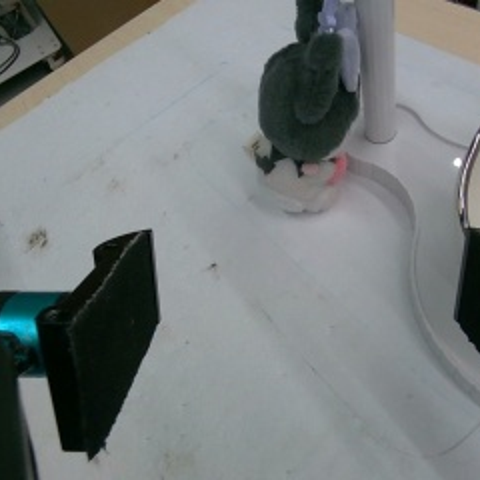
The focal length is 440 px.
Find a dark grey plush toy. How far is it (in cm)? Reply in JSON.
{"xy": [311, 75], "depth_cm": 18.5}
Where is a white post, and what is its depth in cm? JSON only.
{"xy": [379, 115], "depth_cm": 27.3}
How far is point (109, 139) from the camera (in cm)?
38.8
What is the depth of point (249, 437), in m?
0.220
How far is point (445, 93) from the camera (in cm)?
31.3
